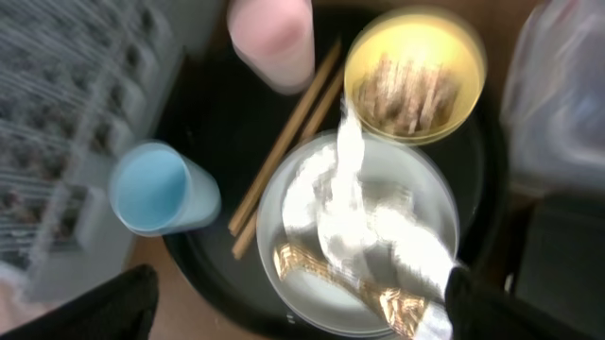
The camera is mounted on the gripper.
Which side of the frame should the yellow bowl seen at (352, 70) be slid toward to align with the gripper? Answer in JSON.
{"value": "left"}
The blue cup seen at (155, 189) is the target. Which way does the yellow bowl seen at (352, 70) have to move in the image to reach it, right or left? Answer in JSON.
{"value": "left"}
Is the blue cup seen at (155, 189) to the left or right of the crumpled white napkin seen at (350, 204) in the image? Answer in JSON.
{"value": "left"}
Considering only the image's vertical axis, to reach the pale grey plate seen at (267, 212), which way does the chopsticks seen at (283, 142) need to move? Answer in JSON.
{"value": "down"}
In the camera frame, which vertical direction should the end effector take to reach the yellow bowl seen at (352, 70): down or up? Answer in JSON.
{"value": "up"}
in the image, relative to the blue cup seen at (155, 189), is the pale grey plate seen at (267, 212) left or right? Answer in JSON.
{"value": "right"}
For the chopsticks seen at (283, 142), the stationary target, which direction must the blue cup seen at (155, 189) be moved horizontally in the image? Answer in JSON.
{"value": "right"}
Does moving the gripper forward 50 cm result in the fingertips passing the pale grey plate seen at (267, 212)? Answer in JSON.
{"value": true}
